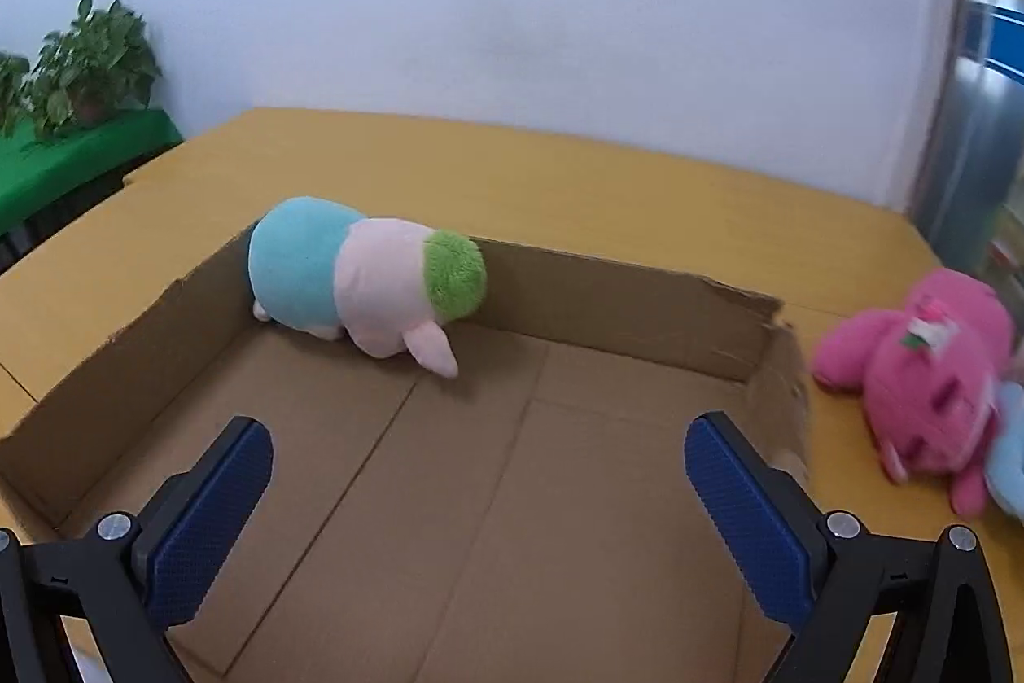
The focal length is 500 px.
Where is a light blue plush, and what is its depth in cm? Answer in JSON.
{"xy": [296, 244], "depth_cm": 34.0}
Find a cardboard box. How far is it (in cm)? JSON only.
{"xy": [482, 567], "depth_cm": 24.4}
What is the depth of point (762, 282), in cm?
47.6
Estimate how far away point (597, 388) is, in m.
0.36
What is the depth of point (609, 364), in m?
0.38
